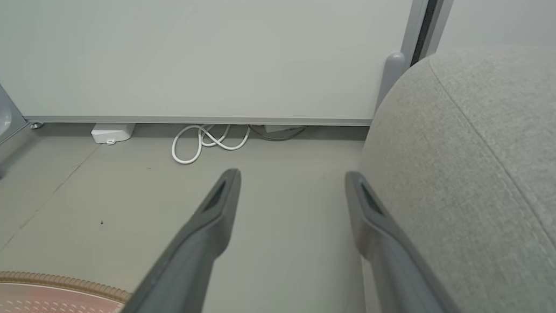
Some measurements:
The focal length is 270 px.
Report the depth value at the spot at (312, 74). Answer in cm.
58.8 centimetres
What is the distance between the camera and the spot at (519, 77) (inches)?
7.6 inches
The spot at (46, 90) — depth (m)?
0.669 metres
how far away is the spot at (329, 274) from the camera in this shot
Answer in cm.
44.3 centimetres
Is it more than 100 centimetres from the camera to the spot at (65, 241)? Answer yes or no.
no
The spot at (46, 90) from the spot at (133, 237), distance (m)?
0.460 metres
